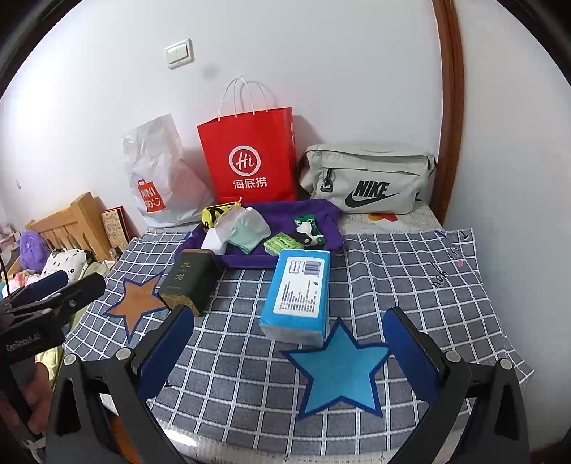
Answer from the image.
Prompt: Which sits in front relative to the camera, the orange star at 138,303 or the grey Nike pouch at 367,176?
A: the grey Nike pouch
B: the orange star
Response: B

Prompt: Which sits in front relative to the camera, the checked cloth at 403,279 or the blue tissue pack at 296,295?
A: the blue tissue pack
B: the checked cloth
Response: A

Prompt: Which sits in front relative to the camera, pixel 318,142 or the red paper bag at 249,156?
A: pixel 318,142
B: the red paper bag at 249,156
Response: B

Prompt: Which sits in front relative to the camera, the dark green box at 188,279 or the blue star at 339,373?
A: the dark green box
B: the blue star
Response: B

Prompt: Which sits in front relative to the camera, pixel 293,155 or the white Miniso bag at 157,177?
A: the white Miniso bag at 157,177
B: pixel 293,155
Response: A

